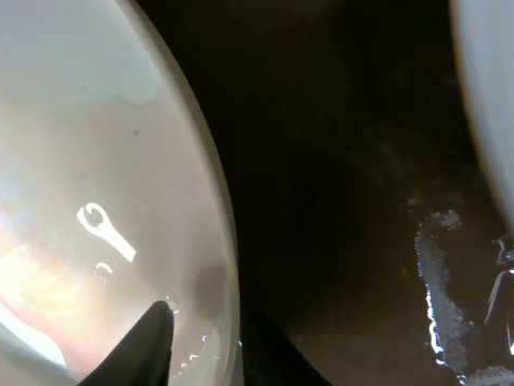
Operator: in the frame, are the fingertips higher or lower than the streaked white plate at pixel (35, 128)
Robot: In the frame, the fingertips appear lower than the streaked white plate at pixel (35, 128).
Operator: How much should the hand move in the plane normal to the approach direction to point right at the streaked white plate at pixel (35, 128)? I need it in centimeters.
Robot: Shift 5.2 cm to the left and 4.5 cm up.
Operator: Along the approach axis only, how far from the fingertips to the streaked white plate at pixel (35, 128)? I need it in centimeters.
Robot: That'd be 3.2 cm.
